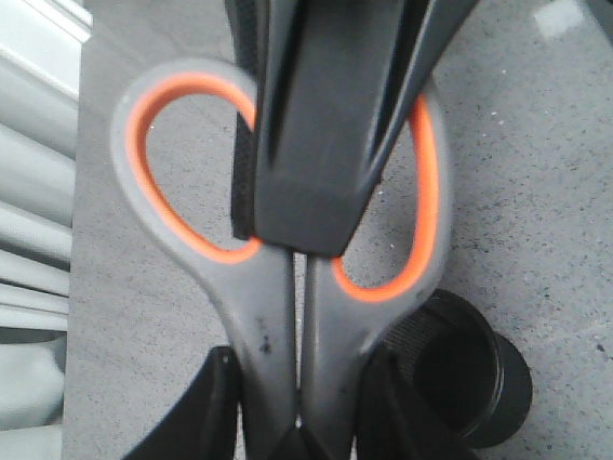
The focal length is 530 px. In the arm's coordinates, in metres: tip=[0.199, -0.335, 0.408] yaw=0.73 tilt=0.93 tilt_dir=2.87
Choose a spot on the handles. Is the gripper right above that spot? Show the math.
Handles: at (423, 195)
Where the gripper would land: (300, 390)
Gap right in the image ≈ 0.031 m
Gap up in the image ≈ 0.038 m
Image right, in the arm's axes = (cos(yaw), sin(yaw)) = (cos(0.73), sin(0.73)) = (0.745, 0.667)
Image up, in the arm's axes = (-sin(yaw), cos(yaw)) = (-0.667, 0.745)
Move = gap right × image right + gap up × image up = 0.031 × (0.745, 0.667) + 0.038 × (-0.667, 0.745) = (-0.002, 0.049) m
New position = tip + move = (0.199, -0.335) + (-0.002, 0.049) = (0.197, -0.286) m
Length of the move = √((-0.002)² + 0.049²) = 0.049 m
Lined up (within 0.02 m)? 0.049 ≥ 0.02, so no
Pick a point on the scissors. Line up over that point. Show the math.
Scissors: at (281, 326)
Where the gripper would land: (300, 390)
Gap right in the image ≈ 0.006 m, after correcting for the viewing angle (in raw pixels, the point is left of the landing spot)
Gap up in the image ≈ 0.010 m
Image right, in the arm's axes = (cos(yaw), sin(yaw)) = (cos(0.73), sin(0.73)) = (0.745, 0.667)
Image up, in the arm's axes = (-sin(yaw), cos(yaw)) = (-0.667, 0.745)
Move = gap right × image right + gap up × image up = 0.006 × (0.745, 0.667) + 0.010 × (-0.667, 0.745) = (-0.002, 0.011) m
New position = tip + move = (0.199, -0.335) + (-0.002, 0.011) = (0.197, -0.324) m
Length of the move = √((-0.002)² + 0.011²) = 0.011 m
Lined up before the move (within 0.02 m)? 0.011 < 0.02, so yes
